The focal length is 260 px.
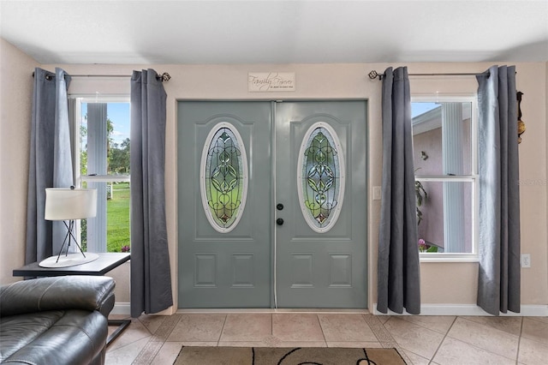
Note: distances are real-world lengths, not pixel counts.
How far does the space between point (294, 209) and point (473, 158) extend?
5.91 feet

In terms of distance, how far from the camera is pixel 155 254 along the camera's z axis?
7.57 ft

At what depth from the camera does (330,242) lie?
2529mm

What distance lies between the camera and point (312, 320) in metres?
2.37

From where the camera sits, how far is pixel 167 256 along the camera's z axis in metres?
2.37

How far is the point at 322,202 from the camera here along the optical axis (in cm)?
254

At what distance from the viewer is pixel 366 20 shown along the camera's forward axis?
1862mm

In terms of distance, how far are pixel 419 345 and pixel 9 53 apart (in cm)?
398

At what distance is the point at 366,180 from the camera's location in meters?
2.53

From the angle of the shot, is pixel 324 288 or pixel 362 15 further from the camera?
pixel 324 288

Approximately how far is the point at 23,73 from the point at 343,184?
9.84ft

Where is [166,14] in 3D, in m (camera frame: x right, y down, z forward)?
(-0.73, -1.14, 1.79)

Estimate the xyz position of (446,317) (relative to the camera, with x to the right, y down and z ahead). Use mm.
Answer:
(1582, 1237, 2424)

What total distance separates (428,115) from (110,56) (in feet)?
9.90

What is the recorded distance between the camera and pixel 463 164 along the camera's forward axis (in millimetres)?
2580

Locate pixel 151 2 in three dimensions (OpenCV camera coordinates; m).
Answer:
(-0.78, -1.15, 1.68)

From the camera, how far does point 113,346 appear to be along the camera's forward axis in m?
2.00

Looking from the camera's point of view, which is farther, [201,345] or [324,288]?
[324,288]

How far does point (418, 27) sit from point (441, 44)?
1.33 ft

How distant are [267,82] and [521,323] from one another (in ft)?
10.2
